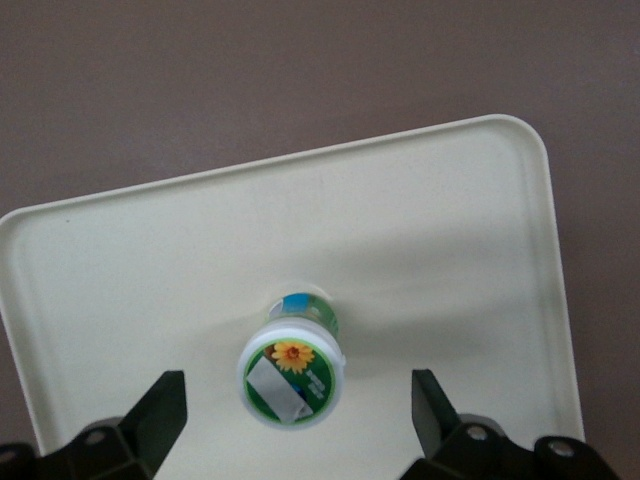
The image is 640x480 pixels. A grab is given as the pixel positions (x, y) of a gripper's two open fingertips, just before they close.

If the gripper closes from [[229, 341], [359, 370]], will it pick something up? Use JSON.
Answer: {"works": true}

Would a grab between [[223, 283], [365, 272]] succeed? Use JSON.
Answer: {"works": false, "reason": "misses"}

